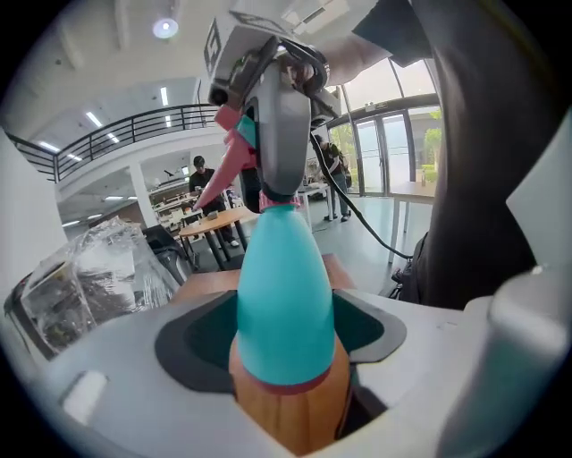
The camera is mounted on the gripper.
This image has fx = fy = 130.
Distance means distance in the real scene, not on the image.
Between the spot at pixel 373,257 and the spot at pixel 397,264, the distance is 0.29 metres.
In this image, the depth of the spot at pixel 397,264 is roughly 1.22 metres.
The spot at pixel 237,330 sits 0.09 metres from the camera.
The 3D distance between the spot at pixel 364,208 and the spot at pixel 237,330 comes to 3.50 metres.
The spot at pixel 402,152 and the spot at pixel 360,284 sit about 3.69 metres from each other.
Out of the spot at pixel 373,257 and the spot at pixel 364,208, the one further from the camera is the spot at pixel 364,208.
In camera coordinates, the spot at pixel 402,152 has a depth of 2.60 metres.
